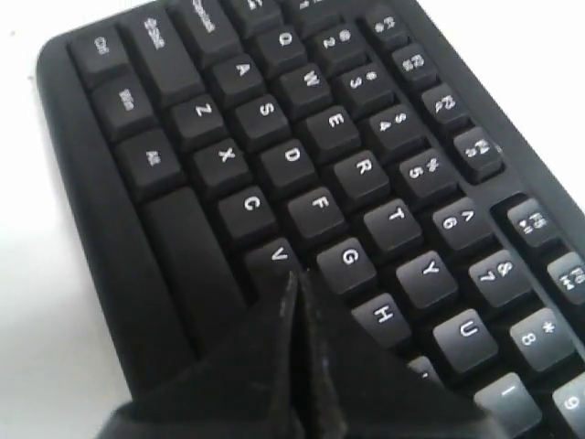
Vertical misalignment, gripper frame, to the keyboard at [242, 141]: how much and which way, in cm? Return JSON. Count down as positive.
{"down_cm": -4.0}
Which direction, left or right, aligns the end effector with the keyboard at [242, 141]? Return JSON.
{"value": "left"}
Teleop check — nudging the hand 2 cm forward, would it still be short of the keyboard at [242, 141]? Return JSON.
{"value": true}
